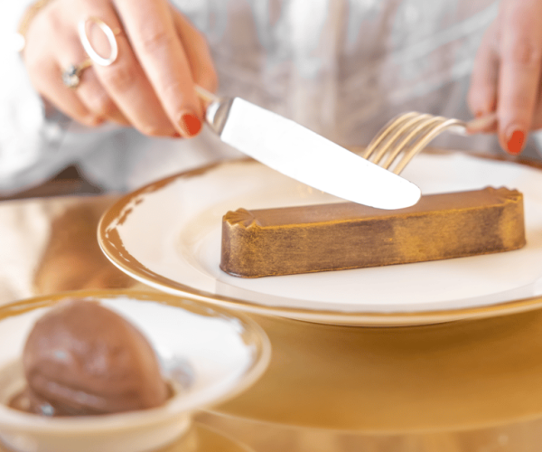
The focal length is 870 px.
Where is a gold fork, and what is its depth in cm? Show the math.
Location: (415, 136)
Opposite edges: (361, 155), (493, 113)
Apparent size = sqrt((493 - 361)^2 + (155 - 113)^2) = 139 px
Real size: about 5.9 cm
Depth = focal length * real size / apparent size = 870 * 5.9 / 139 = 36.9 cm
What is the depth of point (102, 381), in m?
0.247
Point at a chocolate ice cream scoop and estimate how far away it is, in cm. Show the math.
Location: (89, 363)
Opposite edges: (24, 347), (167, 385)
Apparent size = sqrt((167 - 24)^2 + (385 - 347)^2) = 148 px
Real size: about 4.2 cm
Depth = focal length * real size / apparent size = 870 * 4.2 / 148 = 24.7 cm
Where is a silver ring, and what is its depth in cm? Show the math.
Location: (89, 46)
Opposite edges: (84, 19), (112, 63)
Apparent size = sqrt((112 - 84)^2 + (63 - 19)^2) = 52 px
Real size: about 2.6 cm
Depth = focal length * real size / apparent size = 870 * 2.6 / 52 = 43.5 cm
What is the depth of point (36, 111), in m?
0.546
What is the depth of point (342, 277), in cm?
33.5
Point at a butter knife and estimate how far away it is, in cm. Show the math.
Location: (304, 155)
Opposite edges: (196, 91), (415, 203)
Apparent size = sqrt((415 - 196)^2 + (203 - 91)^2) = 246 px
Real size: about 10.1 cm
Depth = focal length * real size / apparent size = 870 * 10.1 / 246 = 35.7 cm
